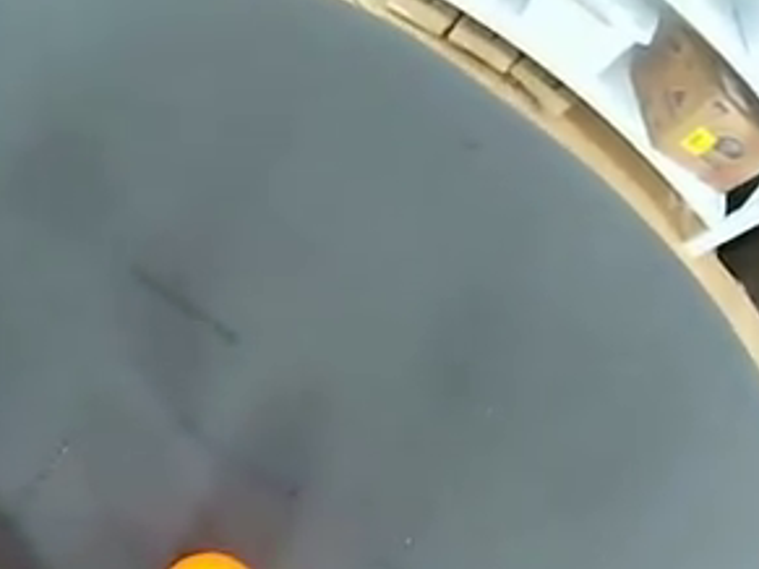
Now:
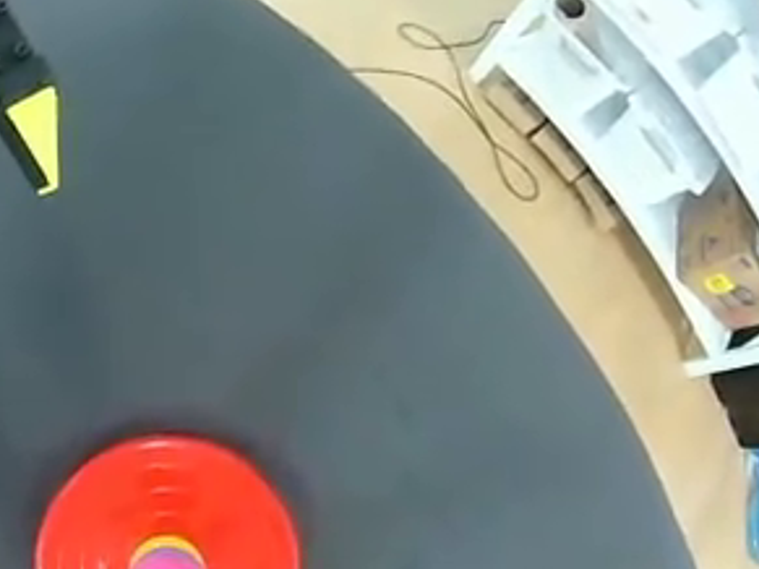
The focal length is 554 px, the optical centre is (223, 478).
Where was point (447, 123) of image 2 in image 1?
hidden
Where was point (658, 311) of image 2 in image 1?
[642, 193]
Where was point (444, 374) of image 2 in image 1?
[295, 238]
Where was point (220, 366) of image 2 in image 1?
out of view
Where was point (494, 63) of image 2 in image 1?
out of view
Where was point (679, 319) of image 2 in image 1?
[666, 195]
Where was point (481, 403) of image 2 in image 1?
[394, 276]
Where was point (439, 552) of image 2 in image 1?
out of view
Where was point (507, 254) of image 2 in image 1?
[377, 33]
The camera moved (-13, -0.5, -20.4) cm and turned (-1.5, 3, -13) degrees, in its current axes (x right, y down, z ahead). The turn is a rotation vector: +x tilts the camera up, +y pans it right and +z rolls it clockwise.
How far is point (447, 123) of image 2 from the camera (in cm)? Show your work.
Same point in image 1: hidden, so can't triangulate
Estimated depth ≈ 117.5 cm
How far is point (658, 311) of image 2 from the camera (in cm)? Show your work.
Same point in image 1: (642, 193)
Lens distortion: too large to triangulate
Estimated depth ≈ 122.6 cm
